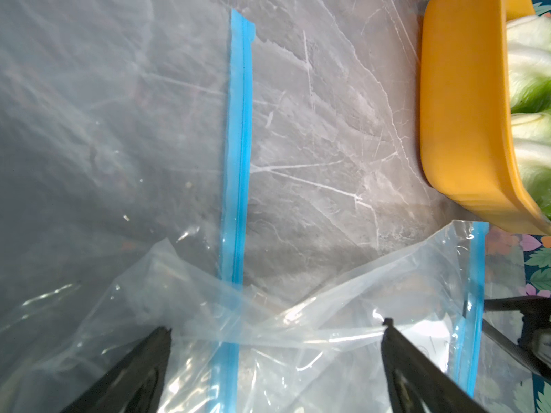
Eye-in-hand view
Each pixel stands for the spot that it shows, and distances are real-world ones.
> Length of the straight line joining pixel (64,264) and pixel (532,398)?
approx. 75.3 cm
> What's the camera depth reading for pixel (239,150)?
approx. 12.5 cm
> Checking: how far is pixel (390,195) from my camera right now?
approx. 20.4 cm
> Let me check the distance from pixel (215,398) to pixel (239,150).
approx. 11.4 cm
